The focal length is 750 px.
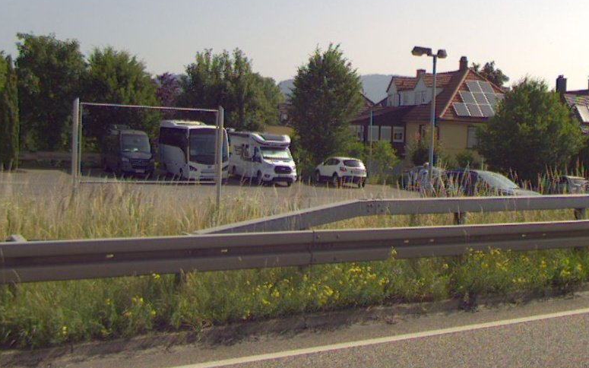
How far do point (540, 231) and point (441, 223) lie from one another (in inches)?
59.3

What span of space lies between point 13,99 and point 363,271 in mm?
38464

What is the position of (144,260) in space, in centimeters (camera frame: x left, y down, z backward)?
(120, 58, -600)

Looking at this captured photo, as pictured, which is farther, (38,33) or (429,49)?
(38,33)

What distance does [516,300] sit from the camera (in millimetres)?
7607

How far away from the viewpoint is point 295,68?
46217 millimetres

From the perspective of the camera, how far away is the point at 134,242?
5.94m

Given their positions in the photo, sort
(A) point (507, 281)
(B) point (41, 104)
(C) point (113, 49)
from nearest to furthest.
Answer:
(A) point (507, 281) → (B) point (41, 104) → (C) point (113, 49)

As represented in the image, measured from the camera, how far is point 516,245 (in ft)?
28.1

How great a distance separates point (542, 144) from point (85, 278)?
146 ft

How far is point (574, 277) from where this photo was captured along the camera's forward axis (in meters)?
8.48

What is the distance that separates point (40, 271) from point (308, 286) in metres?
2.25

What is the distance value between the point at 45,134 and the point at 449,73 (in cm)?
3059

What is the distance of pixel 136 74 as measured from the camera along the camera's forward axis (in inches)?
1971

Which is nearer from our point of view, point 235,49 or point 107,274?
point 107,274

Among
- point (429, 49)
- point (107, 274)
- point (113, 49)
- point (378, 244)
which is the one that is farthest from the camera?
point (113, 49)

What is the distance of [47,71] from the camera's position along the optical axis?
47854 mm

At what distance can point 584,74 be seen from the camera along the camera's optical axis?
7705 centimetres

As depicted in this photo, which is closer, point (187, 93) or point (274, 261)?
point (274, 261)

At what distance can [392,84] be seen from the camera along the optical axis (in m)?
63.8

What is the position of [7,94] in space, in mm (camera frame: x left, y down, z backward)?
(15928, -4752, -40942)

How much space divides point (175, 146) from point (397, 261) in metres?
35.2

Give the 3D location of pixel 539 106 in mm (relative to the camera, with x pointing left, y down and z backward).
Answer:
(-15818, -4898, -48666)
